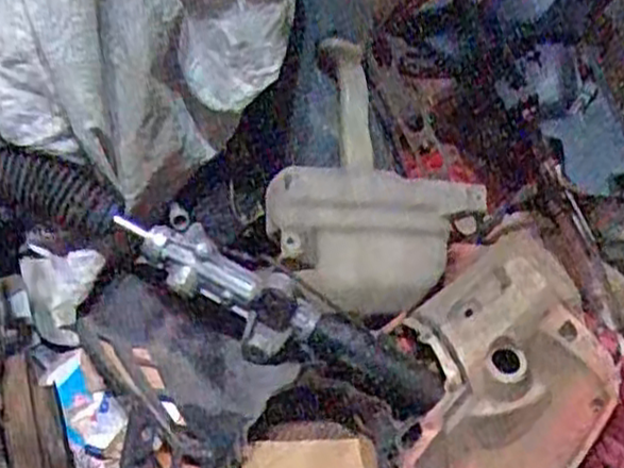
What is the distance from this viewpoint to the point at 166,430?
893 millimetres

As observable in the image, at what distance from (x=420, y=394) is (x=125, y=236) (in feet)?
1.33

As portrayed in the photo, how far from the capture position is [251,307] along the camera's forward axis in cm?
95.4

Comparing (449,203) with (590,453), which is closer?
(590,453)

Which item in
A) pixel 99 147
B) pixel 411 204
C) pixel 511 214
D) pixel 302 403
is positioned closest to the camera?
pixel 99 147

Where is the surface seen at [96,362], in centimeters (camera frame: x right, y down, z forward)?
(-26.9, 15.9, 98.4)

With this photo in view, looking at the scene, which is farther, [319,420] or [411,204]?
[411,204]

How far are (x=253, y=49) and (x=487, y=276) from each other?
39.4 centimetres

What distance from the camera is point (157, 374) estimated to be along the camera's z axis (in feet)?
3.28

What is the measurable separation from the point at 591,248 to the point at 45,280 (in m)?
0.74

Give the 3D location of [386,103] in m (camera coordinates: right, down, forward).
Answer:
(0.114, -0.199, 1.216)

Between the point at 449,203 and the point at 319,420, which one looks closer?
the point at 319,420

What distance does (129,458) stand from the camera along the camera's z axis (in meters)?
0.89

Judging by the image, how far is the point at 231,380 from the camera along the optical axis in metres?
0.99

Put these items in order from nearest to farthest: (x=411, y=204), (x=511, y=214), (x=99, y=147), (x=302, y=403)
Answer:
(x=99, y=147)
(x=302, y=403)
(x=411, y=204)
(x=511, y=214)

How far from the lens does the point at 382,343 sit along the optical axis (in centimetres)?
98.6

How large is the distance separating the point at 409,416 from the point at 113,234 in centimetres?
42.2

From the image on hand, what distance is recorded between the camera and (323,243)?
106.2 centimetres

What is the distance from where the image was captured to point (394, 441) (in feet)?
3.18

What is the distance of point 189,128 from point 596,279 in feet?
1.94

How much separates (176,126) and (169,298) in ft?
0.71

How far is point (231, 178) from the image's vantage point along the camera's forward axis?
1175mm

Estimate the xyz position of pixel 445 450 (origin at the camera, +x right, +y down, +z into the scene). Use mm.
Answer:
(155, 250, 920)
